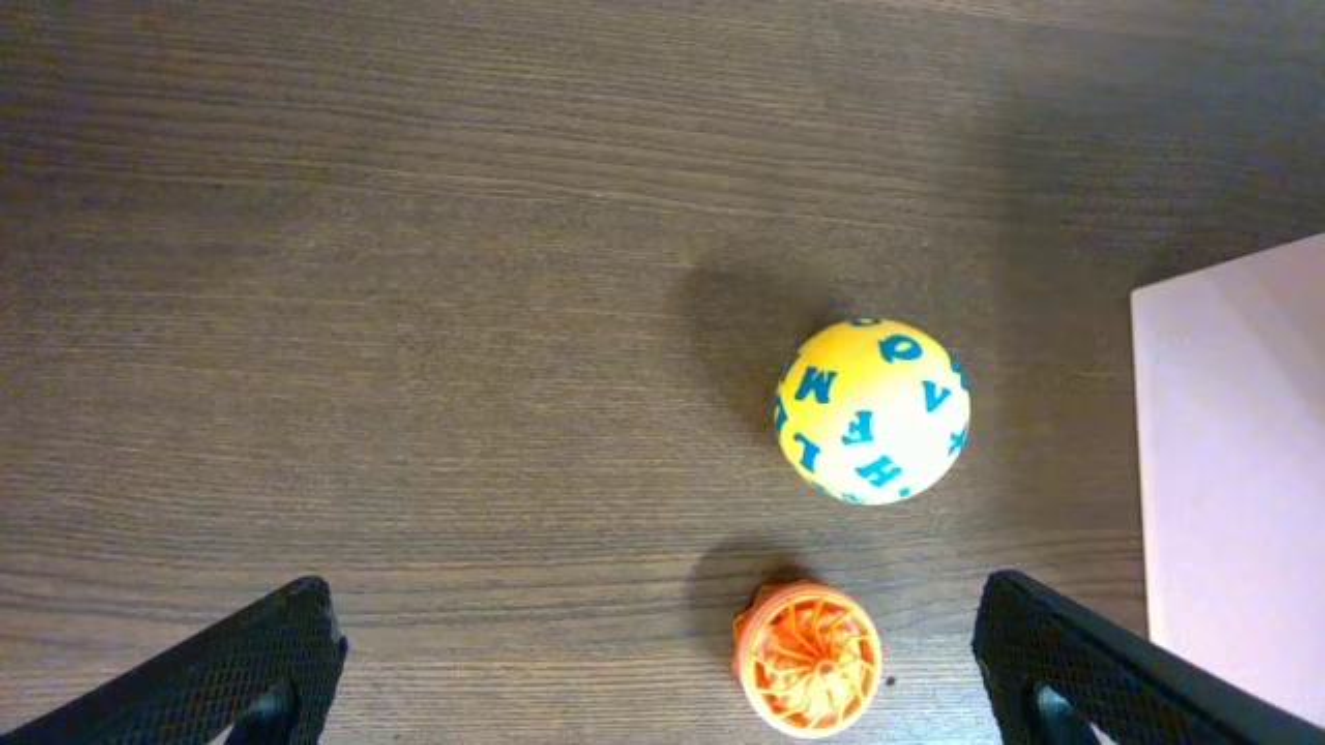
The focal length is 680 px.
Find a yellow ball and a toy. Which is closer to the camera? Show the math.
Yellow ball: at (872, 404), depth ≈ 21.1 cm
Toy: at (808, 659), depth ≈ 23.6 cm
Comparison: 21.1 < 23.6
Closer: yellow ball
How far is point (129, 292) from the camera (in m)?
0.245
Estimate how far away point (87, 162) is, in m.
0.249
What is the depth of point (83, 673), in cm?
22.7
